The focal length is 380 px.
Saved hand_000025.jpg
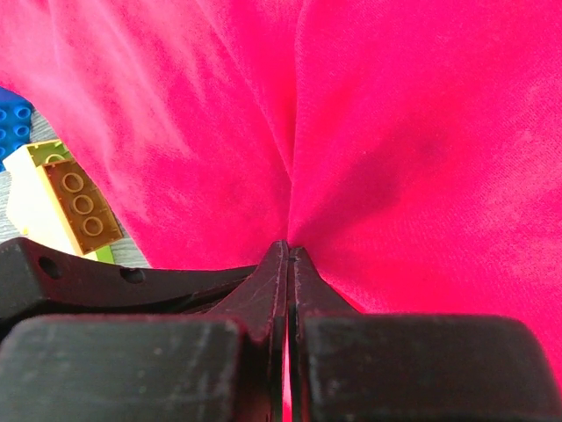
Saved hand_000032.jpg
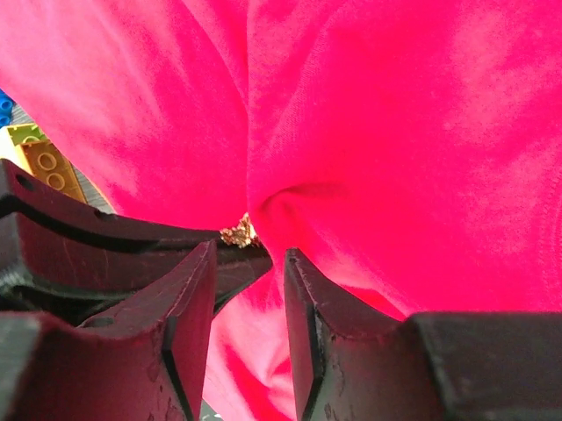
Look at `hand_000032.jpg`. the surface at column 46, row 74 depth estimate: 0.258 m
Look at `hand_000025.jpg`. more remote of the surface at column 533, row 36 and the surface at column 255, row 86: The surface at column 255, row 86
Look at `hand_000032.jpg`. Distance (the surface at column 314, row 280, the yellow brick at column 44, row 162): 0.254 m
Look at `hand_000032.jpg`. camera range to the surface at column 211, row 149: 0.208 m
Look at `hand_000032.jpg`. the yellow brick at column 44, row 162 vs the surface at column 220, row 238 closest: The surface at column 220, row 238
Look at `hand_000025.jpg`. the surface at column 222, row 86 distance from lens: 0.178 m
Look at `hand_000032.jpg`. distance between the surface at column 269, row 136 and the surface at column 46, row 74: 0.192 m
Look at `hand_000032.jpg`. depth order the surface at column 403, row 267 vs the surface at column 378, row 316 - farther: The surface at column 403, row 267
